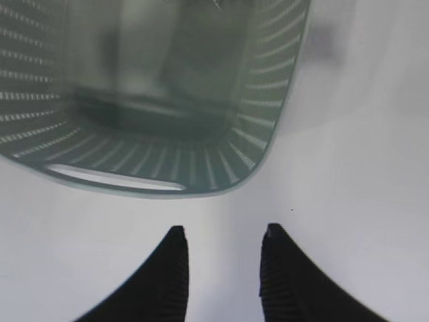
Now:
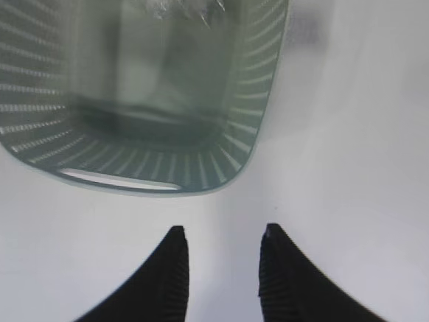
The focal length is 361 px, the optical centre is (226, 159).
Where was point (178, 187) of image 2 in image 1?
[183, 187]
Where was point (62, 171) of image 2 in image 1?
[49, 167]
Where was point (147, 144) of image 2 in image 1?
[149, 138]
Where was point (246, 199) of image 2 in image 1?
[257, 201]
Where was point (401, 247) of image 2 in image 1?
[427, 258]
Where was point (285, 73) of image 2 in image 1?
[303, 62]
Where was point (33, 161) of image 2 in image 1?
[17, 155]
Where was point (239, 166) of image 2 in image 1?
[253, 164]
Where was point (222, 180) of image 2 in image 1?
[233, 180]
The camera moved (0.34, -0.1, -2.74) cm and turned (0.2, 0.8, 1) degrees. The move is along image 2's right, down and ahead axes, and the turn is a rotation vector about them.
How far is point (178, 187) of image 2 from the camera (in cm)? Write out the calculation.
Same point in image 1: (183, 187)
Lens distortion: small
Without the rotation = (183, 187) rotated by (-0.2, -0.8, -1) degrees = (178, 189)
Disparity in y = 189 - 187 = 2 px, too small to triangulate
Depth by eye ~ 21.3 cm
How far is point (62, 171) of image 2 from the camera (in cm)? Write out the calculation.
Same point in image 1: (49, 167)
Lens distortion: small
Without the rotation = (49, 167) rotated by (-0.2, -0.8, -1) degrees = (43, 171)
Disparity in x = 43 - 62 = -19 px
Pixels from centre = 43 - 226 = -183 px
Depth = (focal length * move right - pixels from centre * move ahead) / disparity = (361 * 0.34 - (-183) * (-2.74)) / (-19) = (122.74 - 501.42) / (-19) = -378.68 / (-19) = 19.9 cm
